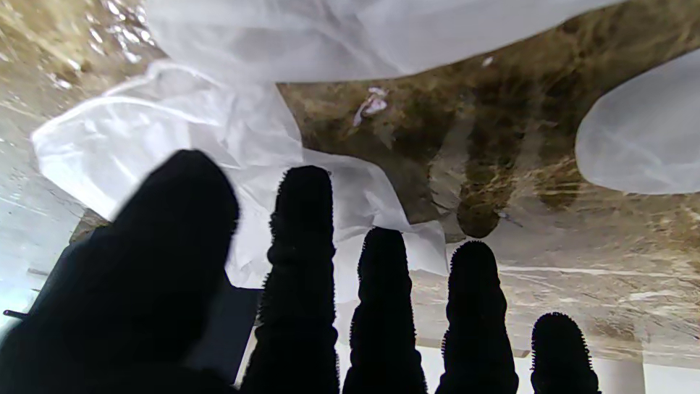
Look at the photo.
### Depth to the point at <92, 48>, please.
It's 10.2 cm away.

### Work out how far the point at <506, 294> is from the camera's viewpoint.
The depth is 22.1 cm.

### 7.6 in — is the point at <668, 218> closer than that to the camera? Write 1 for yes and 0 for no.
1

